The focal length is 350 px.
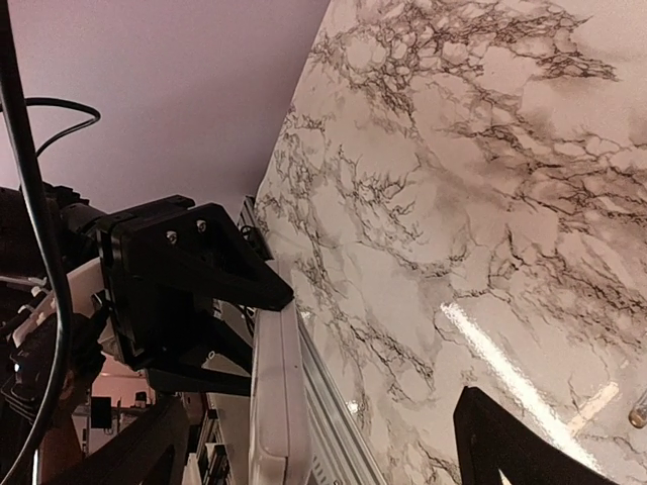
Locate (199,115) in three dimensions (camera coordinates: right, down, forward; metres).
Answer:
(-0.235, -0.253, 0.653)

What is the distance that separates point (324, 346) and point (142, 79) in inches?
23.06

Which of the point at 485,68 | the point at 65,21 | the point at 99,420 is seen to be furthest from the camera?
the point at 99,420

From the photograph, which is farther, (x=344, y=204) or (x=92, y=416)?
(x=92, y=416)

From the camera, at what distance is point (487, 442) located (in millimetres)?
73

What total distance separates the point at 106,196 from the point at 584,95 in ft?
2.696

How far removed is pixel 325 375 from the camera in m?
0.403

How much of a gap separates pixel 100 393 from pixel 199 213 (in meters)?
3.861

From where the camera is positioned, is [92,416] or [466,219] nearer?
[466,219]

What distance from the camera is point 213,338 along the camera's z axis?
0.207 meters

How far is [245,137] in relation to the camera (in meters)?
0.711

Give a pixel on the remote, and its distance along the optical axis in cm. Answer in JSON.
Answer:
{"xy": [276, 404], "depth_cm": 9.8}

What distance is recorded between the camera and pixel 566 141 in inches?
7.25

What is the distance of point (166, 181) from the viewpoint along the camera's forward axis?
0.710 meters

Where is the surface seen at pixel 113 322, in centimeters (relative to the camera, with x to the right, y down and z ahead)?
(-11.5, 4.7, 17.3)

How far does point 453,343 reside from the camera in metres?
0.250

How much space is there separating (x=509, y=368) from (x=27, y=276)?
32.3cm

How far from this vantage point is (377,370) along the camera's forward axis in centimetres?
32.3
